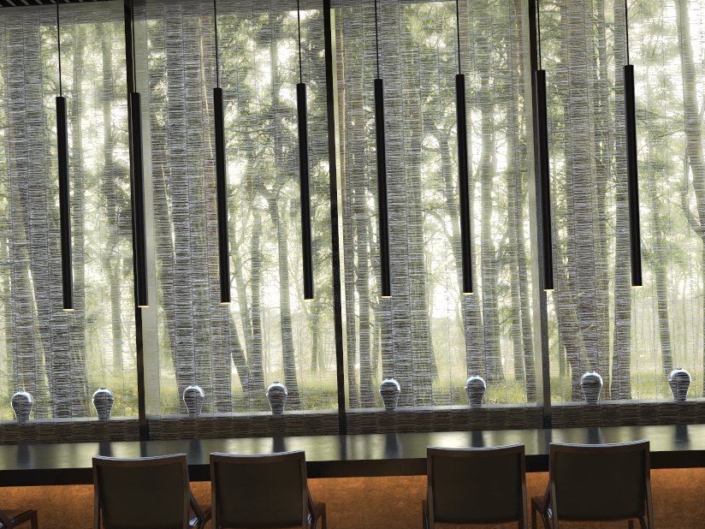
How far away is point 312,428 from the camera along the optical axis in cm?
558

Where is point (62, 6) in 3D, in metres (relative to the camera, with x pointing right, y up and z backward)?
(-2.19, 1.93, -5.98)

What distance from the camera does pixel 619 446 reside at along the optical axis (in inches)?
133

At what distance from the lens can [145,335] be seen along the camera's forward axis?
226 inches

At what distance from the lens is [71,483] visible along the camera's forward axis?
160 inches

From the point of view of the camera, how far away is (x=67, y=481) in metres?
4.07

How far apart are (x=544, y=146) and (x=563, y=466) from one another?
6.10ft

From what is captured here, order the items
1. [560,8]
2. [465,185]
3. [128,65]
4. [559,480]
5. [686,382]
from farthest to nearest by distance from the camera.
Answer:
[560,8] → [128,65] → [686,382] → [465,185] → [559,480]

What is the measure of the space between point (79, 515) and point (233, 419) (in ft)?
4.81

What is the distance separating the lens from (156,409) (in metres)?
5.69

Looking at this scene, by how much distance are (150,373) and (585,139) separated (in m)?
15.1

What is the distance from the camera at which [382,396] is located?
5555 mm

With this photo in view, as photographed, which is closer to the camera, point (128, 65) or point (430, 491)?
point (430, 491)

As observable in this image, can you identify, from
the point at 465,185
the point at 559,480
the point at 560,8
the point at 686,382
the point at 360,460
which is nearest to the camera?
the point at 559,480

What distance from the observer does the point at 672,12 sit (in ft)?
61.1

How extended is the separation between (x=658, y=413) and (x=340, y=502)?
8.42 feet

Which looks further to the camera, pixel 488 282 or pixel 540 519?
pixel 488 282

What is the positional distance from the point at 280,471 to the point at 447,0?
407cm

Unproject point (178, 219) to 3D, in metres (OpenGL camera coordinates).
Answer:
(-4.33, 1.10, -19.17)

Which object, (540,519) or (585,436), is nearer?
(540,519)

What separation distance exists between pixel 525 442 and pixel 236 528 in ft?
5.76

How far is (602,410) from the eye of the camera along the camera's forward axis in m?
5.41

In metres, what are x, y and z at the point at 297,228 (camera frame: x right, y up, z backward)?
(-0.41, 0.26, -5.72)
